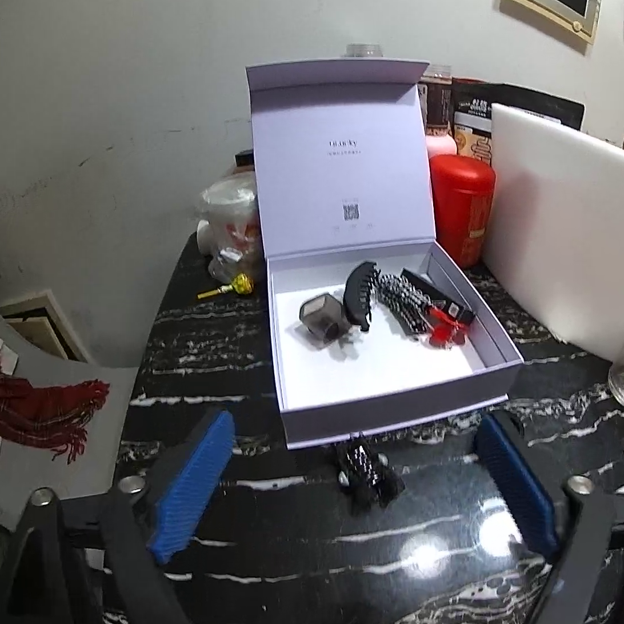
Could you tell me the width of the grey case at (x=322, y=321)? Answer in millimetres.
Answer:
46 mm
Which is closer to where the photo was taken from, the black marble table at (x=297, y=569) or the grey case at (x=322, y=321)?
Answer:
the black marble table
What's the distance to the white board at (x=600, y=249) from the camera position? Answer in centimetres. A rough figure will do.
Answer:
31 cm
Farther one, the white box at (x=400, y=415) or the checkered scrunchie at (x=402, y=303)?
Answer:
the checkered scrunchie
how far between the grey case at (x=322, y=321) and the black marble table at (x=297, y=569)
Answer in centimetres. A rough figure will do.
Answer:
25 cm
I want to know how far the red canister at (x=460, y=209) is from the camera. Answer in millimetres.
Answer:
435 mm
